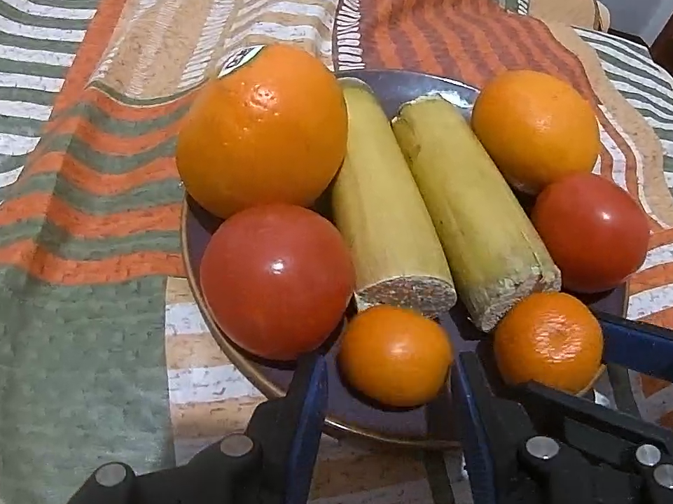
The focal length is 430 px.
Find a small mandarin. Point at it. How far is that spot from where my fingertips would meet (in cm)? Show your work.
Where the fingertips would meet: at (392, 368), depth ≈ 13.1 cm
Small mandarin: at (396, 355), depth ≈ 11.4 cm
Forward = object depth - fingertip depth = 11.4 - 13.1 = -1.7 cm
Right of the fingertips ≈ 0.1 cm
Down from the fingertips ≈ -0.8 cm
Straight-line distance = sqrt(forward^2 + right^2 + down^2) = sqrt((-1.7)^2 + 0.1^2 + (-0.8)^2) = 1.9 cm
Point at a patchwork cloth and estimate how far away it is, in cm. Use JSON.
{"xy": [73, 346], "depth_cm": 12.1}
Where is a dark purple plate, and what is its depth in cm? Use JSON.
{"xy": [427, 428], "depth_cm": 12.5}
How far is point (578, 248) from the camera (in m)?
0.149
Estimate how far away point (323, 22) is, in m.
0.238
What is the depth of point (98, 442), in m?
0.108
